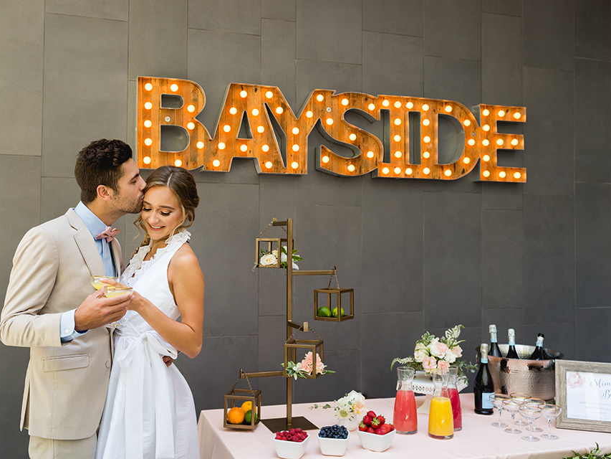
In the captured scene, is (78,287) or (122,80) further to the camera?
(122,80)

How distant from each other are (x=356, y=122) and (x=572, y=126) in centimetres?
155

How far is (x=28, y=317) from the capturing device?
1.52 m

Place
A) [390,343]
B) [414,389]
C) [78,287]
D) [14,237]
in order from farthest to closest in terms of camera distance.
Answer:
[390,343], [14,237], [414,389], [78,287]

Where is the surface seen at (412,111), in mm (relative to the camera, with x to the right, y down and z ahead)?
(656, -720, 3199)

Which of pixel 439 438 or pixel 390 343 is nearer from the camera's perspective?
pixel 439 438

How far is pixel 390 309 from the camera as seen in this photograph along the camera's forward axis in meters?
3.16

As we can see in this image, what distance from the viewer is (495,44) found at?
3432 millimetres

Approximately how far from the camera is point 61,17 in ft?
8.81

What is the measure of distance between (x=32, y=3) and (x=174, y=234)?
1675mm

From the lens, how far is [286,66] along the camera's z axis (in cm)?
302

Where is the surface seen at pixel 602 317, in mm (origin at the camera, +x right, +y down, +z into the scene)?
(1997, 591, 3530)

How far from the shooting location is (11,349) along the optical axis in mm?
2565

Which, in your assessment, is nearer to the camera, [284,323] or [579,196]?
[284,323]

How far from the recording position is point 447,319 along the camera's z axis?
326cm

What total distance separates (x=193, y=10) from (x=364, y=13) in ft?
3.37

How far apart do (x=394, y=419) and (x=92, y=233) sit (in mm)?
1293

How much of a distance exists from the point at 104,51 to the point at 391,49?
1.66 m

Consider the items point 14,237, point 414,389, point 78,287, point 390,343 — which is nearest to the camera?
point 78,287

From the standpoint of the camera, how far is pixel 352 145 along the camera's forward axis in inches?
121

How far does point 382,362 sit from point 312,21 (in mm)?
2054

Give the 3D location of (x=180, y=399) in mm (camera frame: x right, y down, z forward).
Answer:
(-432, 584, 1803)

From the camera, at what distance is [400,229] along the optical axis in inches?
126
